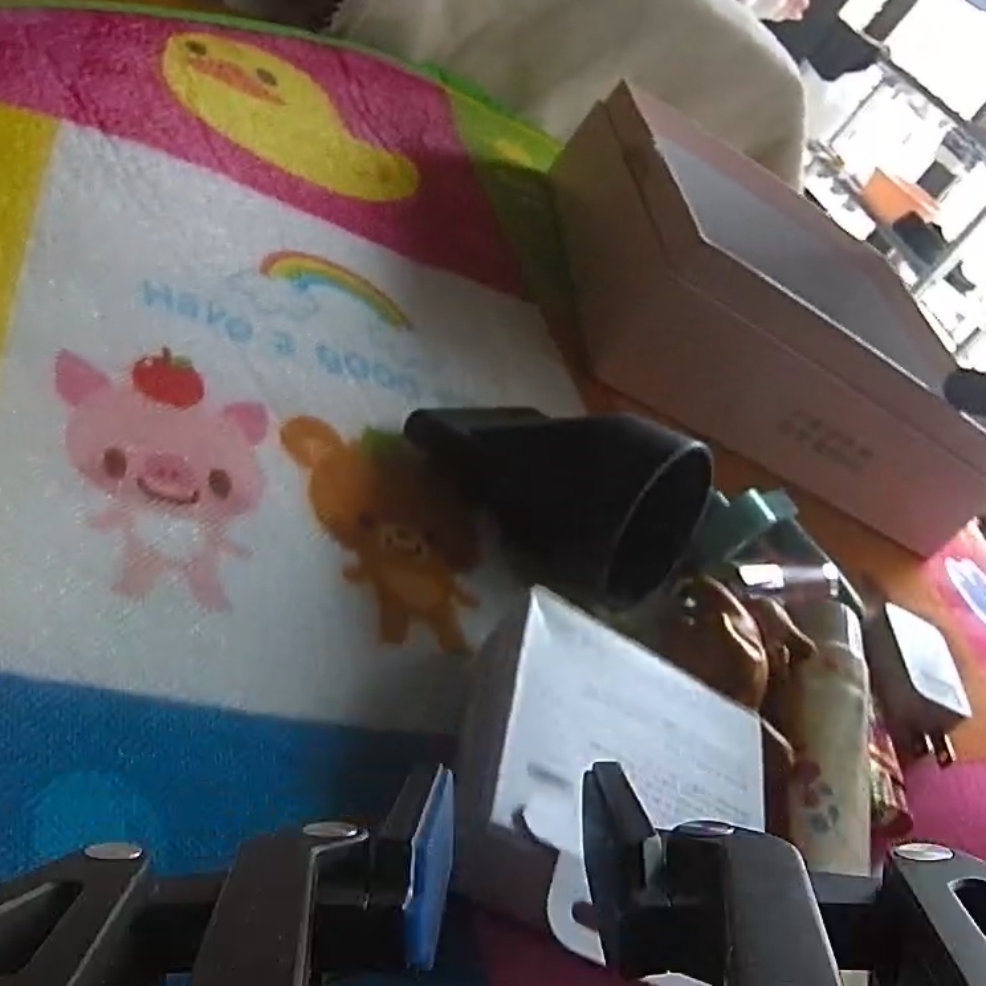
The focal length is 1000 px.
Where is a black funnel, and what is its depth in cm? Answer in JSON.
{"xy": [602, 500], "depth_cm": 24.3}
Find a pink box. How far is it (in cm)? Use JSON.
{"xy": [726, 308], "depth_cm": 34.0}
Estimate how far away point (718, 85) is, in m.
0.568
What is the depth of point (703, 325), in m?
0.344
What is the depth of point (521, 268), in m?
0.393
